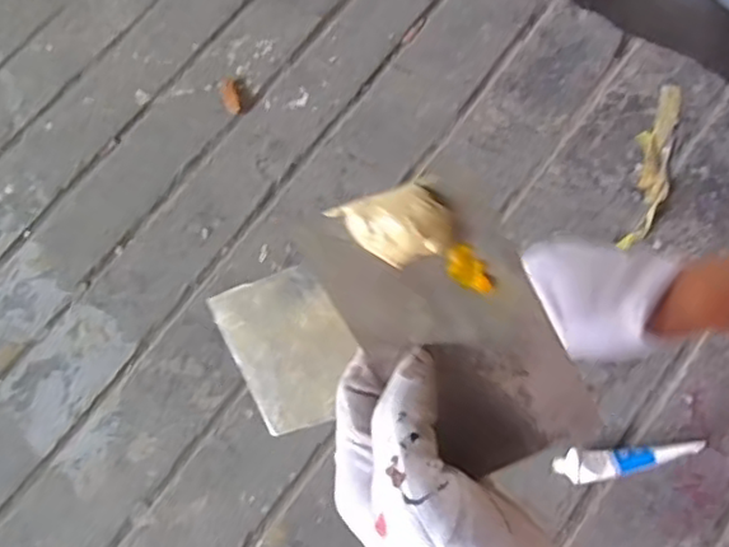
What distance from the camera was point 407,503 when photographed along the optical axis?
253mm

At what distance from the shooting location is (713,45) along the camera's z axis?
110.6 cm

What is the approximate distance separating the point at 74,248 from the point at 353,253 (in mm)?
719

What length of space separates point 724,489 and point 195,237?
2.120ft

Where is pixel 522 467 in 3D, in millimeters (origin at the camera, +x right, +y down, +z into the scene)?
(161, 198, 727)

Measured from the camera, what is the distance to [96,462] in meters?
0.81

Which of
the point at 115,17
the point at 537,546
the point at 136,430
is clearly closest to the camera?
the point at 537,546

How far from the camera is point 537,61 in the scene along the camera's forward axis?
888 millimetres

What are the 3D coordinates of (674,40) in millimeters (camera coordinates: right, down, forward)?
(491, -369, 1121)

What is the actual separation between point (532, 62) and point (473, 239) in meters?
0.68

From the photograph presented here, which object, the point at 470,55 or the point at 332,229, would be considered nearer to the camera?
the point at 332,229

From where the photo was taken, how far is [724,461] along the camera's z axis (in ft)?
2.28

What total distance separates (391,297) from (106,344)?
65.4 centimetres

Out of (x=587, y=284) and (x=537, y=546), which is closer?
(x=537, y=546)

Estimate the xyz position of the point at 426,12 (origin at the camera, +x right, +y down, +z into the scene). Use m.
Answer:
(0.083, -0.349, 0.952)

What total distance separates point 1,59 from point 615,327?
38.21 inches

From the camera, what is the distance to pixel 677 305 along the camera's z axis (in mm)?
411

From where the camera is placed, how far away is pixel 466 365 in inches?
11.97

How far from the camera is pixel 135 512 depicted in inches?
30.96

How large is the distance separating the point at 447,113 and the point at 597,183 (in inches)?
8.04

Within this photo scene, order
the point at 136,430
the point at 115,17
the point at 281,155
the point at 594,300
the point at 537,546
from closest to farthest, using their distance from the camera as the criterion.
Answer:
the point at 537,546 < the point at 594,300 < the point at 136,430 < the point at 281,155 < the point at 115,17

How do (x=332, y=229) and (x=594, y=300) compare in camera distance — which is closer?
(x=332, y=229)

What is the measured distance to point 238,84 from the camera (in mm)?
951
